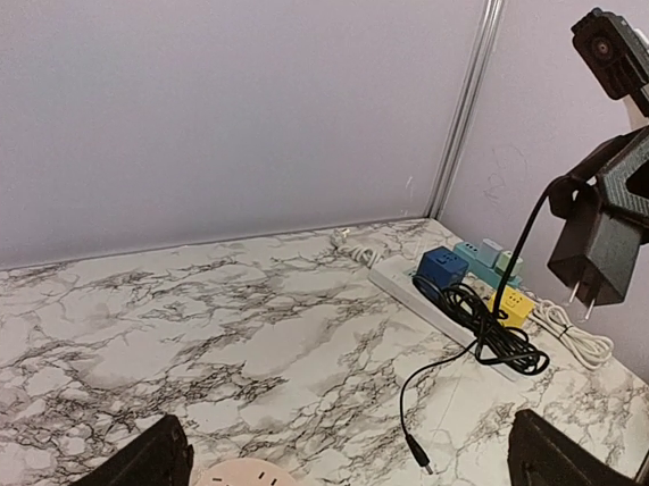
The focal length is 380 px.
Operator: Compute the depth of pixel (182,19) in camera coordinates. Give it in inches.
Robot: 18.8 in
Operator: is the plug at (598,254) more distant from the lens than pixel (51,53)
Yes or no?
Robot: no
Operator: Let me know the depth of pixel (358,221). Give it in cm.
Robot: 86.5 cm
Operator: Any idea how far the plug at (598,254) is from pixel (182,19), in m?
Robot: 0.581 m
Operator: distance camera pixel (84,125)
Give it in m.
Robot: 0.480 m
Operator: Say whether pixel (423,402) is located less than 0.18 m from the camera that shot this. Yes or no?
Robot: no
